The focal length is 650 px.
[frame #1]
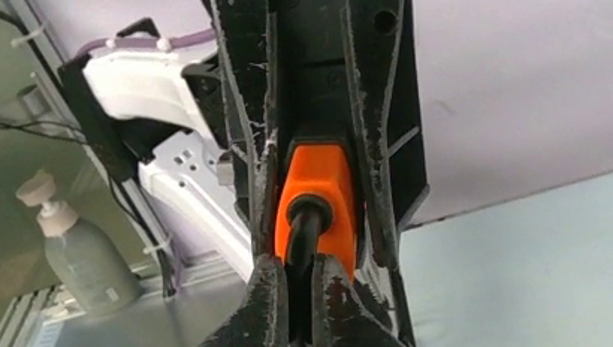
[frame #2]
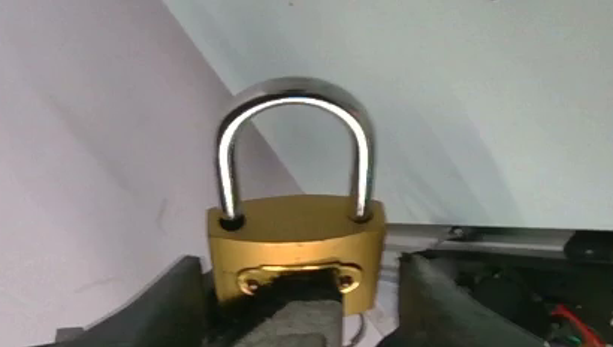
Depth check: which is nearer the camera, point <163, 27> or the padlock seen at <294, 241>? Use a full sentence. Weighing point <163, 27> against the padlock seen at <294, 241> for camera distance, the nearer is the padlock seen at <294, 241>.
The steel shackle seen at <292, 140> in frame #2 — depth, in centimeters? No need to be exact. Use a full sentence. From the lens, the steel shackle seen at <292, 140> in frame #2 is about 61 centimetres away.
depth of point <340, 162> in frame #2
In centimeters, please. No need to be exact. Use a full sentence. Point <340, 162> in frame #2 lies at roughly 57 centimetres from the camera.
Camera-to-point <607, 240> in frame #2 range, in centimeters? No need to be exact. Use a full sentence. Seen from the camera, point <607, 240> in frame #2 lies at a depth of 39 centimetres.
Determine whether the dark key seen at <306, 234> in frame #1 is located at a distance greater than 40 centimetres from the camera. no
